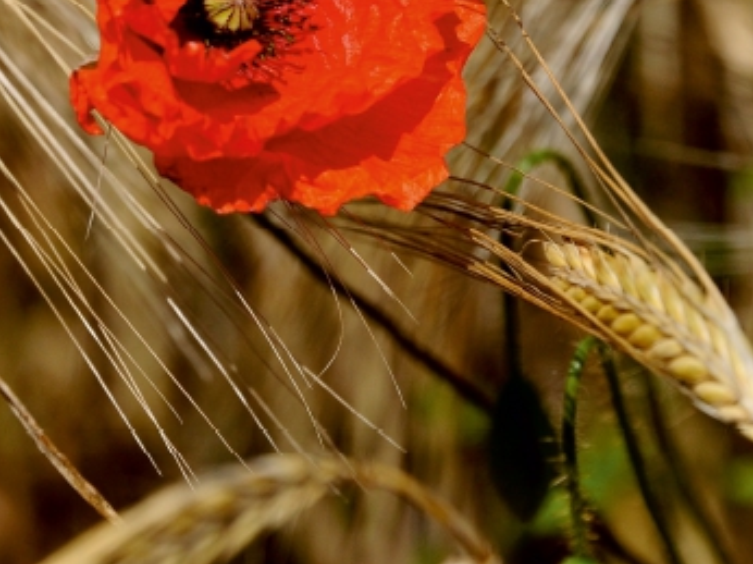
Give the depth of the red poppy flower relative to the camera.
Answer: about 0.257 m
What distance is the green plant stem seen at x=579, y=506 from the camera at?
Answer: about 0.302 m
